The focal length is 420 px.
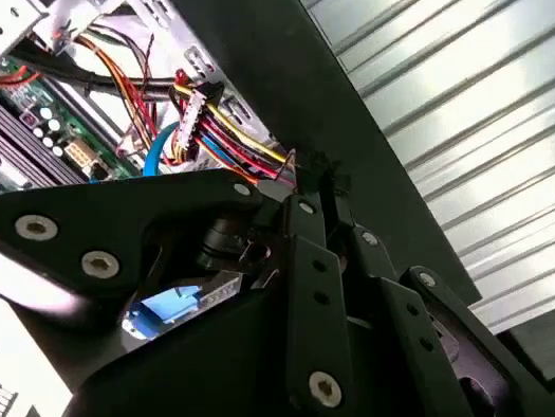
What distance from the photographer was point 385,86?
0.325 meters

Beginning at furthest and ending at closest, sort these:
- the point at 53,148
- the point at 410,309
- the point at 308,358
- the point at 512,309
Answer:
the point at 512,309 > the point at 53,148 > the point at 410,309 > the point at 308,358

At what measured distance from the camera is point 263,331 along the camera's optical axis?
0.079 metres

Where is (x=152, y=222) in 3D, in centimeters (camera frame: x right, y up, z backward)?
(-2.6, -0.3, -8.7)

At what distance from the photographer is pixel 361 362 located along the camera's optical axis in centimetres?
8.2

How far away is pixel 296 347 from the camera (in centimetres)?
6.8

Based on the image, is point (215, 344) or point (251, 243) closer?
point (215, 344)

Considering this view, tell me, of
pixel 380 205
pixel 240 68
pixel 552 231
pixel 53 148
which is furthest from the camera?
pixel 552 231

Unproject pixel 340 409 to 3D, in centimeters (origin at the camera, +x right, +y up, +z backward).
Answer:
(0.9, -3.0, -6.1)

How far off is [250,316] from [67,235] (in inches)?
1.41

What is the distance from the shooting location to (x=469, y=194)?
0.376 m

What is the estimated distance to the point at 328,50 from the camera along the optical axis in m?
0.148

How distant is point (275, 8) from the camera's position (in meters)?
0.141

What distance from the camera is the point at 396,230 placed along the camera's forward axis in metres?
0.187

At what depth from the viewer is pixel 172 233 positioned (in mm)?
97

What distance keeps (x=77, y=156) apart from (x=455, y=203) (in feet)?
1.065

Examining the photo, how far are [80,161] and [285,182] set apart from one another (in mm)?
247

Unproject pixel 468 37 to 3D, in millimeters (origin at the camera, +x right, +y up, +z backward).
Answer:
(141, 126, -305)

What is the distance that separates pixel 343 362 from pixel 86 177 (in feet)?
1.060

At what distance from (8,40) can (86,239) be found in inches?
4.86

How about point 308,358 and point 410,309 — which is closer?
point 308,358

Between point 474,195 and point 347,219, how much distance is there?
289mm

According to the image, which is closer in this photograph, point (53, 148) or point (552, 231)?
point (53, 148)
